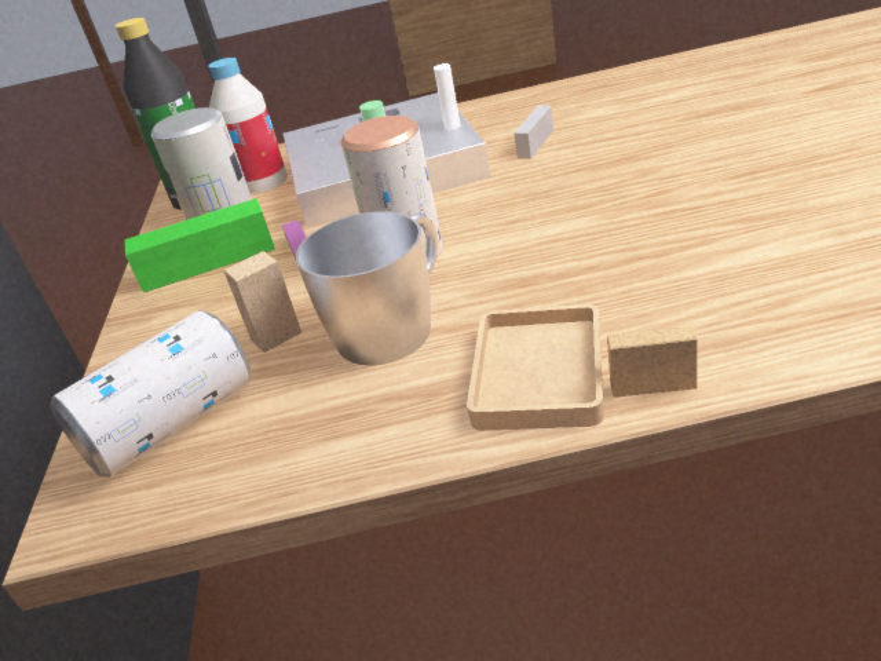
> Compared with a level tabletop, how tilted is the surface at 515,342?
0°.
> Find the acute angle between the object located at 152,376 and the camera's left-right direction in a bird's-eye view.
45°.
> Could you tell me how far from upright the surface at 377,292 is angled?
2°.
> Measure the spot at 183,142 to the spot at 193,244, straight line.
11 centimeters.
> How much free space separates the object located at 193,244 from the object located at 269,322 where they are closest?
14 centimeters.
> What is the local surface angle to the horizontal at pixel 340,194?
90°.
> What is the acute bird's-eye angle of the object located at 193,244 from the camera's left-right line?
20°.
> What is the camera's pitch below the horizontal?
35°.
